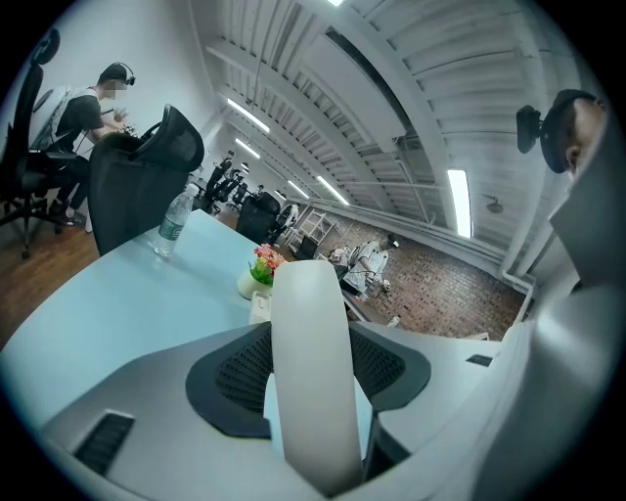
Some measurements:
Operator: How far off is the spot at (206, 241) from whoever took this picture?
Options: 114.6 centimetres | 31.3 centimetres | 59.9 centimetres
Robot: 59.9 centimetres
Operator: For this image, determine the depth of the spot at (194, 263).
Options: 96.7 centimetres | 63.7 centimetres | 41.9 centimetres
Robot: 41.9 centimetres
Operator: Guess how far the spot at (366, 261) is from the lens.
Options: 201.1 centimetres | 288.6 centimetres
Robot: 201.1 centimetres
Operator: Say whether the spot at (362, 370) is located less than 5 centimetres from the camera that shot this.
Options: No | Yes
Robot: No
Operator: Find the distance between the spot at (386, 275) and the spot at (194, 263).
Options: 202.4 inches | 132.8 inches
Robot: 132.8 inches
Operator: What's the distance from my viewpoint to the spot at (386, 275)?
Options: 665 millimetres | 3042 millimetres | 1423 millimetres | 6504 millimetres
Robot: 3042 millimetres
